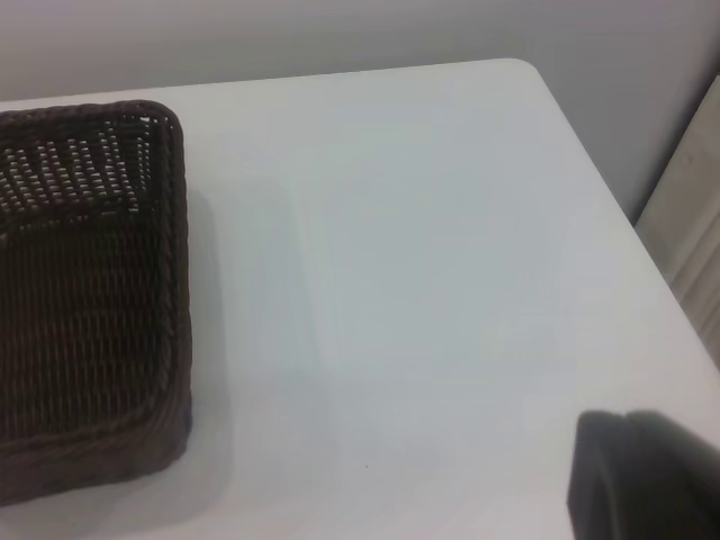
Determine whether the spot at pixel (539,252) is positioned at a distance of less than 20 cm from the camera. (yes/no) No.
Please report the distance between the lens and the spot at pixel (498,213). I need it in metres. 0.563 m.
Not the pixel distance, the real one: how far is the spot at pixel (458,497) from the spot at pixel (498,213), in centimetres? 24.6 cm.
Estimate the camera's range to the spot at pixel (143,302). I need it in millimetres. 494 mm.
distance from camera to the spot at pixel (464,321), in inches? 19.4 in.
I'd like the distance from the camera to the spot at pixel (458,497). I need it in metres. 0.411 m.
